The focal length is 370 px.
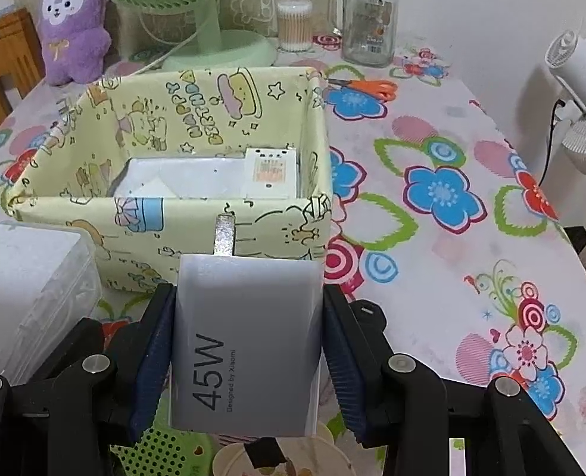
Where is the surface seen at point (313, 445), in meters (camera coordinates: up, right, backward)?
(-0.116, 0.014, -0.182)

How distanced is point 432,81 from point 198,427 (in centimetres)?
50.2

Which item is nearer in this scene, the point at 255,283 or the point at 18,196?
the point at 255,283

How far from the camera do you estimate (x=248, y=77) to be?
270 mm

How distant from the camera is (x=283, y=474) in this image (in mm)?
171

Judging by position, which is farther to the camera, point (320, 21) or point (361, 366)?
point (320, 21)

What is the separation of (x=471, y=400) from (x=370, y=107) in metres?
0.384

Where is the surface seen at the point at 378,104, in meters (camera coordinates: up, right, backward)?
(0.156, 0.105, -0.411)

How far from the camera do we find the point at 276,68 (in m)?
0.267

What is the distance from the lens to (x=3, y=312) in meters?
0.087

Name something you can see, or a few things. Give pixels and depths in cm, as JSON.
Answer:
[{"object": "charger", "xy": [249, 341], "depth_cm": 10.4}, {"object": "table", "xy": [460, 299], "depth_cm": 24.8}, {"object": "box", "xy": [168, 221], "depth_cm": 17.8}]

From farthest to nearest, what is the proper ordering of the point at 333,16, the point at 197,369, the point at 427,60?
the point at 333,16, the point at 427,60, the point at 197,369

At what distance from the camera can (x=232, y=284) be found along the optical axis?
0.357 ft

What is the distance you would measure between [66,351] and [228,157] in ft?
0.837

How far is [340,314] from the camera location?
10.3cm

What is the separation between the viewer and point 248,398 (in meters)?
0.099

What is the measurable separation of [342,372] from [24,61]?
2.428 ft

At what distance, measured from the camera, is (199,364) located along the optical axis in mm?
100
